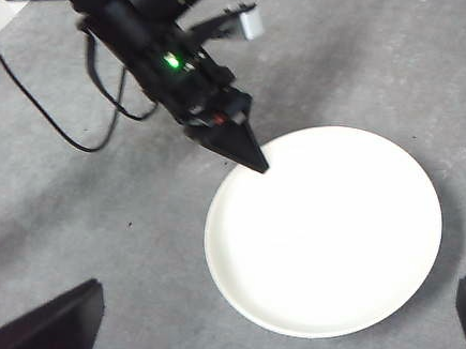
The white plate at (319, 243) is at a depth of 0.439 m.
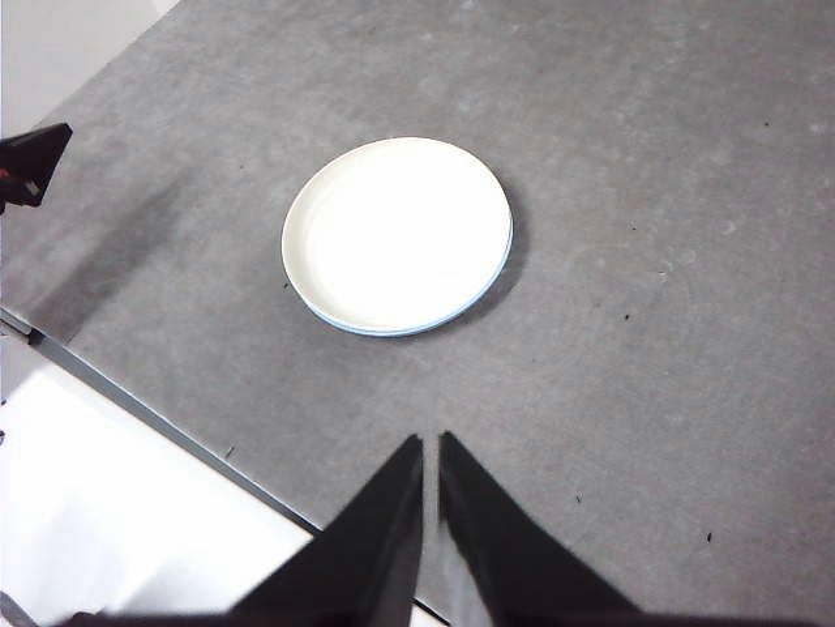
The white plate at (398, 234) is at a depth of 0.537 m.
